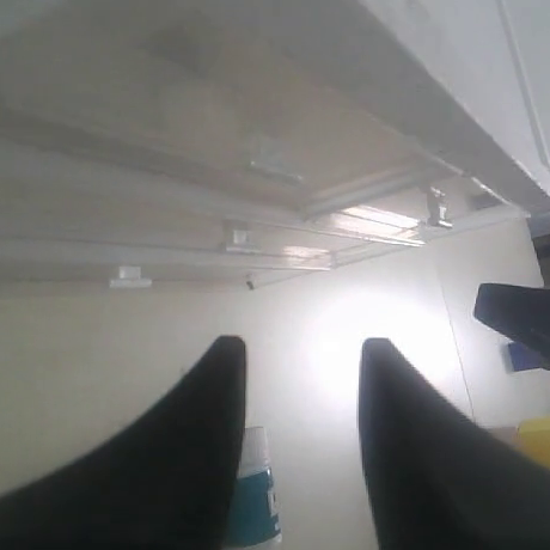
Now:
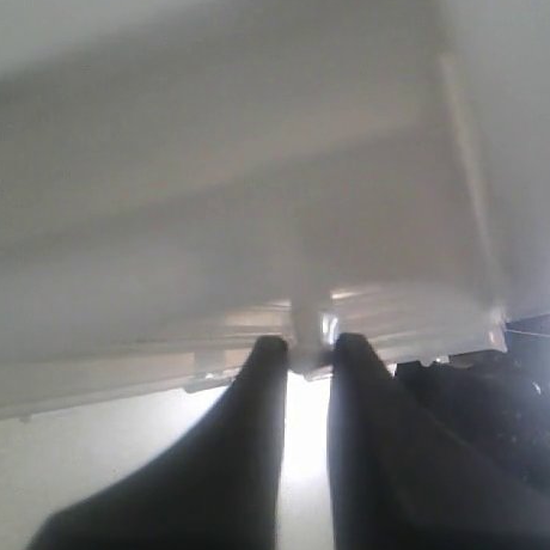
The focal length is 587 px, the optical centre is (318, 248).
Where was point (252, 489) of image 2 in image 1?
on the gripper
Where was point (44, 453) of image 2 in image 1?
[126, 328]
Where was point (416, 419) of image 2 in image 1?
on the gripper
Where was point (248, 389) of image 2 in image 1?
on the gripper
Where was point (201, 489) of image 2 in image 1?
on the gripper
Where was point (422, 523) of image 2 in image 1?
on the gripper
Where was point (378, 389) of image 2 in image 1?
on the gripper
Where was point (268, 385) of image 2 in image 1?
on the gripper
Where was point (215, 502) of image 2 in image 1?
on the gripper
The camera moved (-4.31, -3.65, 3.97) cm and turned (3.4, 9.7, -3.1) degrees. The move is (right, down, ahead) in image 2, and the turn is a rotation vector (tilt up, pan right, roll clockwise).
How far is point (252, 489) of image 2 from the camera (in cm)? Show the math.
In image 1: it moves with the camera, so can't triangulate
Depth by eye ≈ 7.0 cm
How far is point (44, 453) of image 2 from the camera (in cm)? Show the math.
In image 1: (126, 328)
Lens distortion: small
Without the rotation = (126, 328) rotated by (-3.4, -9.7, 3.1) degrees = (0, 357)
Shift in y = 357 − 453 = -96 px
Pixels from centre = 357 − 248 = 109 px
Depth = (focal length × move down − pixels from centre × move ahead) ÷ shift = (587 × (-3.65) − 109 × 3.97) ÷ (-96) = (-2142.55 − 432.73) ÷ (-96) = -2575.28 ÷ (-96) = 26.8 cm
